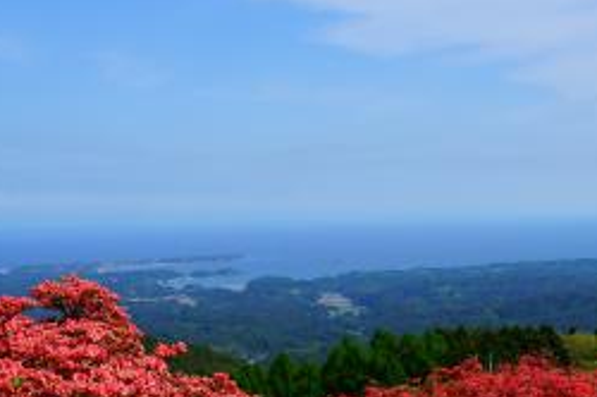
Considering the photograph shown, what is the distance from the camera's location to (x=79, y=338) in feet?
29.6

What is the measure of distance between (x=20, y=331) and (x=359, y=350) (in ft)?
110

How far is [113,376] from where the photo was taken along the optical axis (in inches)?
290

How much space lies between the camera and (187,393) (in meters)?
8.10

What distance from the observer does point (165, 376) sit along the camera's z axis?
8.44 m

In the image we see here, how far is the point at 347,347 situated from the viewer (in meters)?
41.4

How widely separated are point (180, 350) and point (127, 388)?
3.13m

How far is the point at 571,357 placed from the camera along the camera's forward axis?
47572 millimetres

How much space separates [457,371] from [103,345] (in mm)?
22342

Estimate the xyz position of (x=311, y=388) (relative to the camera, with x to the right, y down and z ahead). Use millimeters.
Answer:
(662, 9351, 39568)

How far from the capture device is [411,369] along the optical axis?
40879 millimetres

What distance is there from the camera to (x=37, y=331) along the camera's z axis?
9.32 meters

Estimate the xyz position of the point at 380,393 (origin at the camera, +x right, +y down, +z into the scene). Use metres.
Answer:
(2.93, 6.96, 28.48)

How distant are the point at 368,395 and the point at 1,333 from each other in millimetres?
21378

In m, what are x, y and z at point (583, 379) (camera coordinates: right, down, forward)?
(8.96, 5.67, 24.49)

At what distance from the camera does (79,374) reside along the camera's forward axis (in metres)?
7.32
